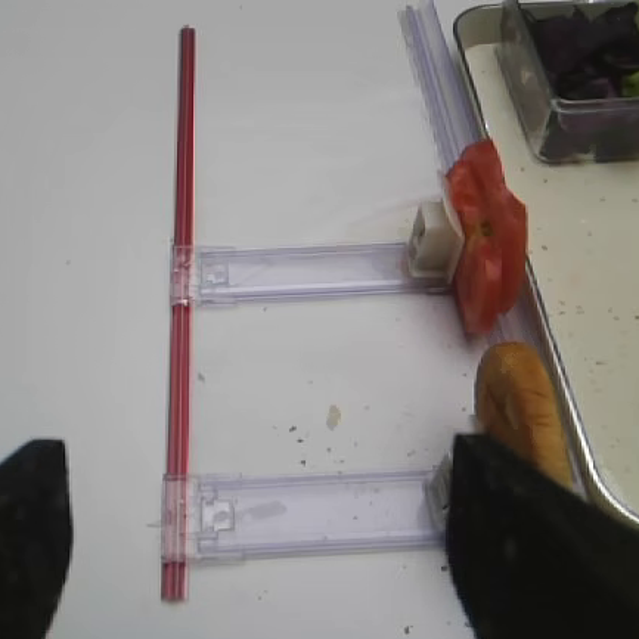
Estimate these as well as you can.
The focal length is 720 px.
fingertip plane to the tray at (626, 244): 29.2 centimetres
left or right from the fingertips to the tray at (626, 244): Right
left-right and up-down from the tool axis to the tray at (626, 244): Right by 21.1 centimetres, down by 3.9 centimetres
